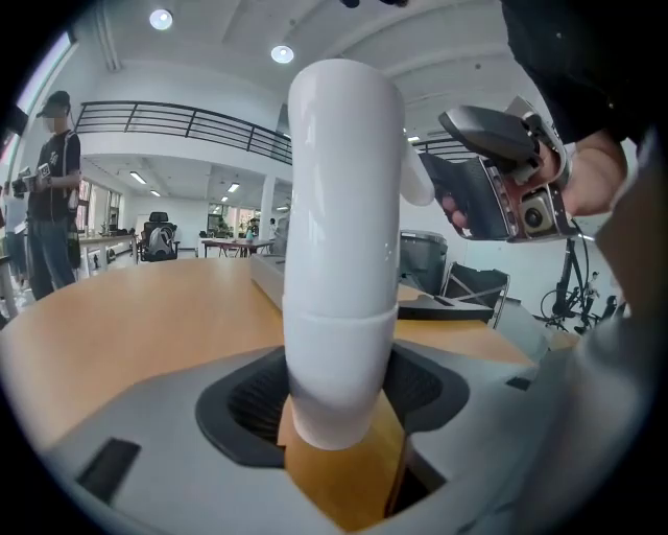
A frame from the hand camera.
### What is the depth value of the surface at [254, 144] in m?
4.32

### What depth does the camera see the surface at [463, 293] at in m?
1.48

### More than 9m between the camera and the surface at [233, 170]? Answer yes or no.
No

### I need to know which of the surface at [328, 223] and the surface at [469, 287] is farther from the camera.
surface at [469, 287]

### How far away from the viewer does the surface at [347, 277] sit in m?
0.08

### From where this photo was taken, how far away is the surface at [201, 251] in m?
5.56

### Not the pixel distance, the real one: how far is the surface at [469, 287] from the surface at [463, 293] in m?
0.09

